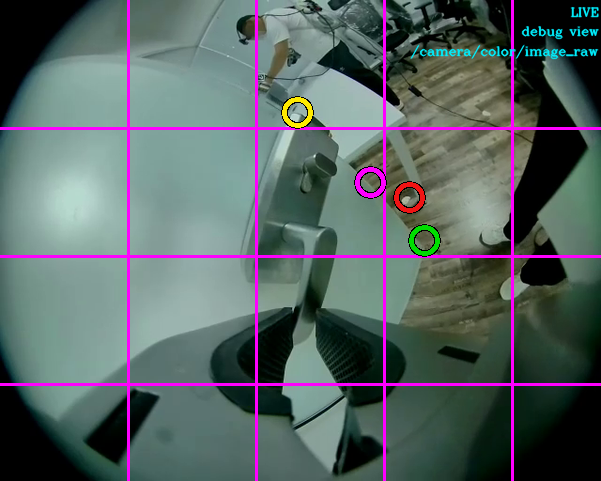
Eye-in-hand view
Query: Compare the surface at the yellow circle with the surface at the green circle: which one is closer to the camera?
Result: The surface at the green circle
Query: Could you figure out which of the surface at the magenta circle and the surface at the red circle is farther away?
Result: The surface at the magenta circle
